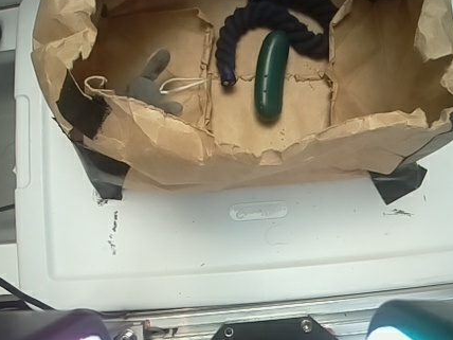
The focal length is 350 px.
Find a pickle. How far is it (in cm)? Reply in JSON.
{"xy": [271, 74], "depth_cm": 27.7}
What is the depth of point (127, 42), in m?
0.300
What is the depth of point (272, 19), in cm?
28.8
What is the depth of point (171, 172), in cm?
18.4
